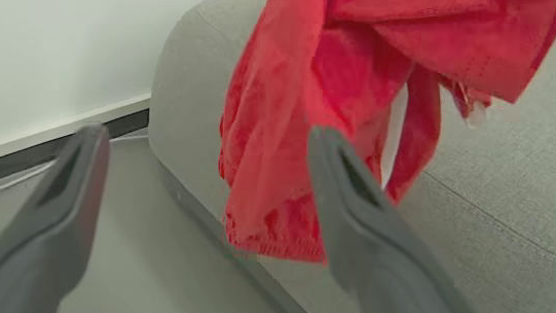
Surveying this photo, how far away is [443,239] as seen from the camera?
406 millimetres

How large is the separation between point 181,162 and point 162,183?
0.155 metres

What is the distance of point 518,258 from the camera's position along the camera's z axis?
0.385 m

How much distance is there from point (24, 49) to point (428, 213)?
489 millimetres

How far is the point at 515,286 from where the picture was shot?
1.259ft

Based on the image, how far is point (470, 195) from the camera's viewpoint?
1.332ft

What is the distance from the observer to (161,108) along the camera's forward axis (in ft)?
1.939

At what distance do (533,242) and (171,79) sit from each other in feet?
1.240

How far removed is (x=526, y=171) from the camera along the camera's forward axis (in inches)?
16.32

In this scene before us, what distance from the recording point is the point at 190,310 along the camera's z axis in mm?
593

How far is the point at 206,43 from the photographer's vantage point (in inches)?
20.89

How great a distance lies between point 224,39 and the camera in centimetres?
52.1

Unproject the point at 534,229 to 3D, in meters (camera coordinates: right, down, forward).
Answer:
(0.178, 0.050, 0.389)

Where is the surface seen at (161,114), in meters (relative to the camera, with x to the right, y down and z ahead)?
(-0.140, -0.050, 0.594)

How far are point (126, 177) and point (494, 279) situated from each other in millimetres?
500

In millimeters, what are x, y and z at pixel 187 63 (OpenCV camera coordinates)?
(-99, -102, 542)
